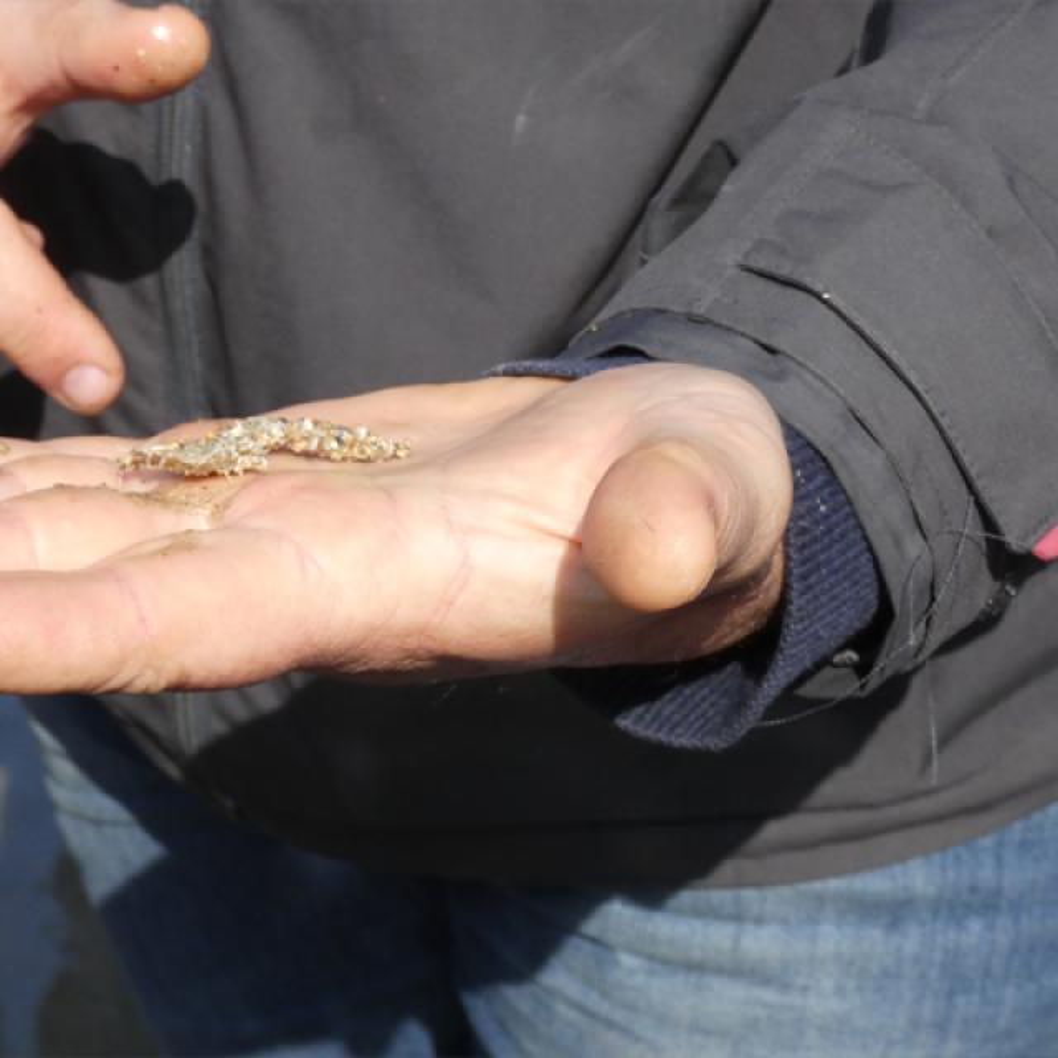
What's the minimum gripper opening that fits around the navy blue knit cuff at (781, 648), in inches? approximately 3.3 inches
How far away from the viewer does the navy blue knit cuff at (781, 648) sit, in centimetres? approximately 45.0 centimetres
